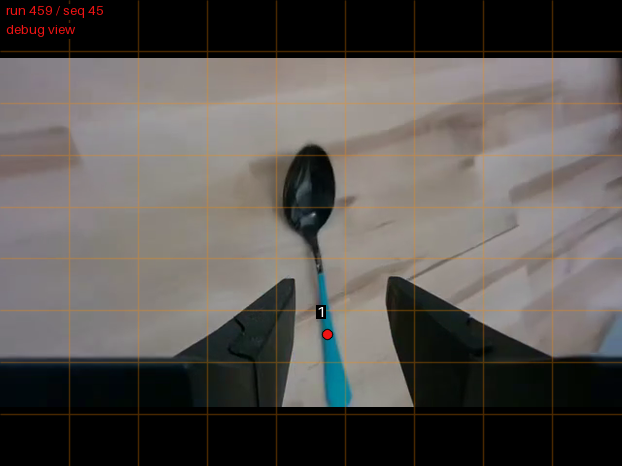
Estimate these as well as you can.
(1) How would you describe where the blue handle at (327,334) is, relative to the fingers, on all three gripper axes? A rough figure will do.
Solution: Head 0 centimeters to the left, 10 centimeters down and 10 centimeters forward.
